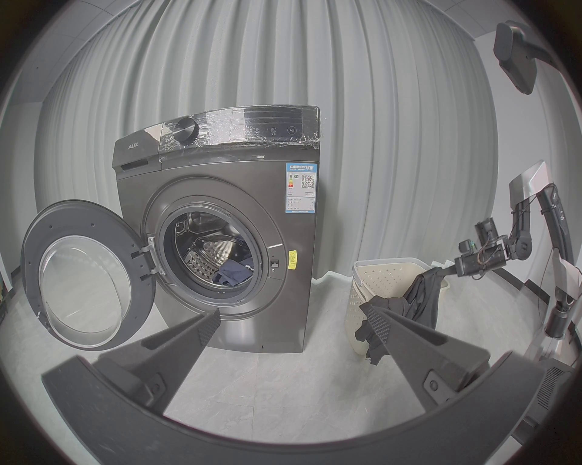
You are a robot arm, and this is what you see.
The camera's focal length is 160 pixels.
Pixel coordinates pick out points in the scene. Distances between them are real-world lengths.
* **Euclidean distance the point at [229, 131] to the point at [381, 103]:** 97.4 cm.
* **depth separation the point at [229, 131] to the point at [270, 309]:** 17.6 cm.
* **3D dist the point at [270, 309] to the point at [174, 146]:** 51.3 cm.
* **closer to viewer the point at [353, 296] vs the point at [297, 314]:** The point at [297, 314].
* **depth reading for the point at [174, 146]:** 28.2 cm.
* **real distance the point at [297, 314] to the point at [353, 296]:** 27.1 cm.
